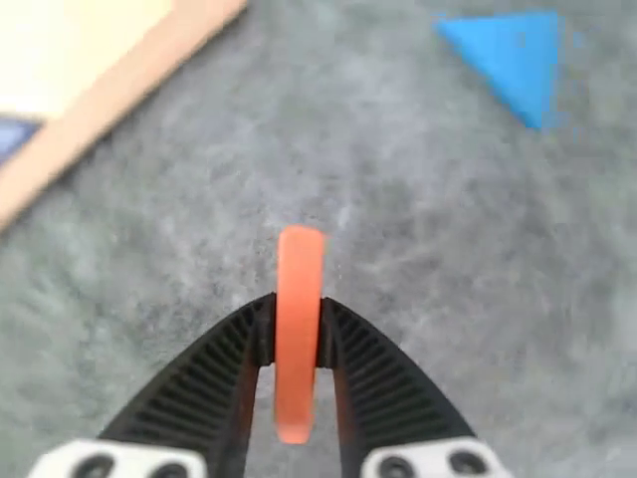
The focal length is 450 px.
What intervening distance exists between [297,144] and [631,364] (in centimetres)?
17.7

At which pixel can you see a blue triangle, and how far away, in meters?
(508,55), 0.135 meters

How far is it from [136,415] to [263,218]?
0.081m

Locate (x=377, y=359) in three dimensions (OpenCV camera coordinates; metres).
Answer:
(0.014, 0.029, 0.102)

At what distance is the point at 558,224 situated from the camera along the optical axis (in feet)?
0.552

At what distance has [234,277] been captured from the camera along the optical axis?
0.159 m

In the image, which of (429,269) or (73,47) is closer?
(73,47)

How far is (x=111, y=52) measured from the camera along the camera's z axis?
125 mm

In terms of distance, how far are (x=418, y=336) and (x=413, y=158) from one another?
7.0cm

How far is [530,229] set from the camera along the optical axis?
16.7 centimetres

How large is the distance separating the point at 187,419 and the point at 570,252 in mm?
153

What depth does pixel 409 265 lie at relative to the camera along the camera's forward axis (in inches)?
6.52

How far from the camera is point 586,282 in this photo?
0.179m

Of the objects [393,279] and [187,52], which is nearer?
[187,52]

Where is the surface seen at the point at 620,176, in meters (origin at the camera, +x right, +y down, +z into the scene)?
(0.111, -0.020, 0.165)

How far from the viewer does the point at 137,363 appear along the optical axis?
0.542 feet

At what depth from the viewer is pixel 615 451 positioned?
21.3 centimetres

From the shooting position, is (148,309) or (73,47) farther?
(148,309)
